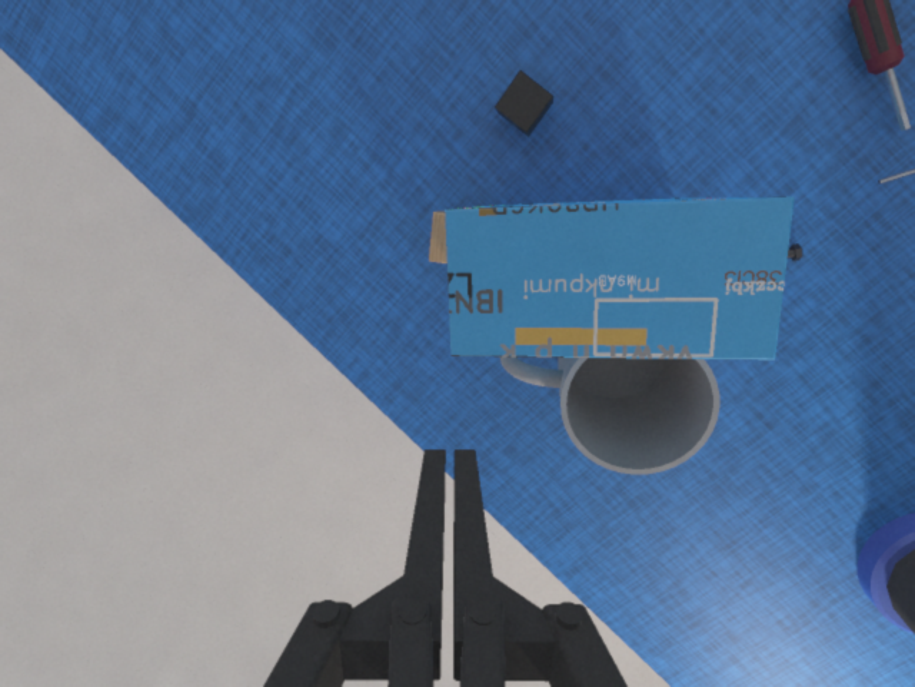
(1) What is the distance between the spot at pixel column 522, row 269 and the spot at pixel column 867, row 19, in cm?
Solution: 26.9
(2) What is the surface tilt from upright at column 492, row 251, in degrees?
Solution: 90
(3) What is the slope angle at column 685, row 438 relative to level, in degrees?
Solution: 90
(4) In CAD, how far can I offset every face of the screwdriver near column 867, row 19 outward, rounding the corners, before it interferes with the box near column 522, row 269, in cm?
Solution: 12.0
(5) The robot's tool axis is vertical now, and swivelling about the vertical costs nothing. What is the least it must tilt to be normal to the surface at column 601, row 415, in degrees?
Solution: 90
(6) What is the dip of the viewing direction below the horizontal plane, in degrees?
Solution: 72
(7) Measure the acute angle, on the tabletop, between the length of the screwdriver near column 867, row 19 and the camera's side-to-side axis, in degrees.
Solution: 64
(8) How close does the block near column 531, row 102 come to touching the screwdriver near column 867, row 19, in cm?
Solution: 16.6
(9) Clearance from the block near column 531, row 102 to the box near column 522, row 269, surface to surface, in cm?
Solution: 4.2
